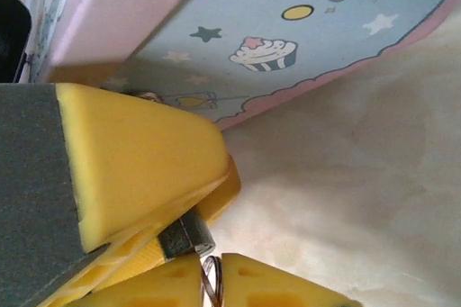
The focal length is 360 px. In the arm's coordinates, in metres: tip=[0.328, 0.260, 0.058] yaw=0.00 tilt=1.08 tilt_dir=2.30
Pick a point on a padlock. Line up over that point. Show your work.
Padlock: pixel (186, 234)
Spot straight below the gripper: (210, 270)
Offset right in the image ≈ -0.003 m
Offset up in the image ≈ 0.009 m
Image right, in the arm's axes = (cos(yaw), sin(yaw)) = (cos(0.00), sin(0.00)) = (1.000, 0.000)
Image up, in the arm's axes = (-sin(yaw), cos(yaw)) = (0.000, 1.000)
Move = offset right · image right + offset up · image up = -0.003 · (1.000, 0.000) + 0.009 · (0.000, 1.000) = (-0.003, 0.009) m
Goal = tip + move = (0.328, 0.260) + (-0.003, 0.009) = (0.325, 0.269) m
Distance to move = √((-0.003)² + 0.009²) = 0.009 m
Already lined up (within 0.02 m)? 0.009 < 0.02, so yes
